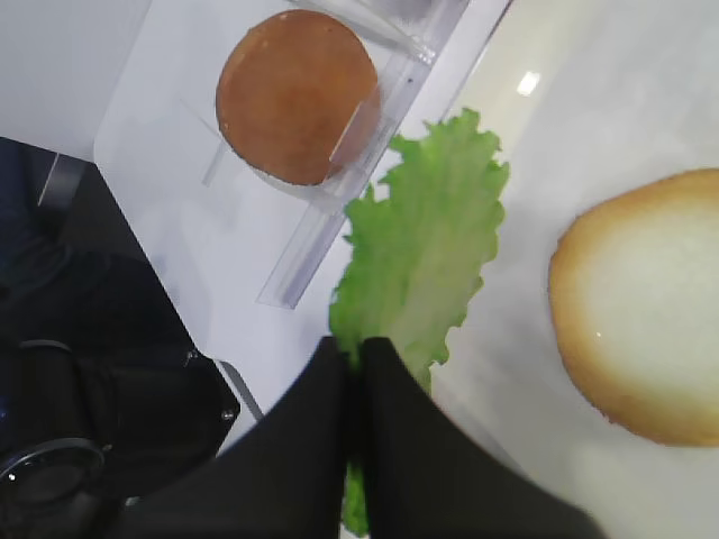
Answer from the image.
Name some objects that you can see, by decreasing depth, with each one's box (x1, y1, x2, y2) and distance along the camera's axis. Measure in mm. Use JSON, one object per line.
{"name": "clear plastic tray", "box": [202, 0, 468, 309], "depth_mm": 341}
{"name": "round bread bun", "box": [216, 9, 379, 185], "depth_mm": 299}
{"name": "round bread bun", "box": [549, 170, 719, 446], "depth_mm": 205}

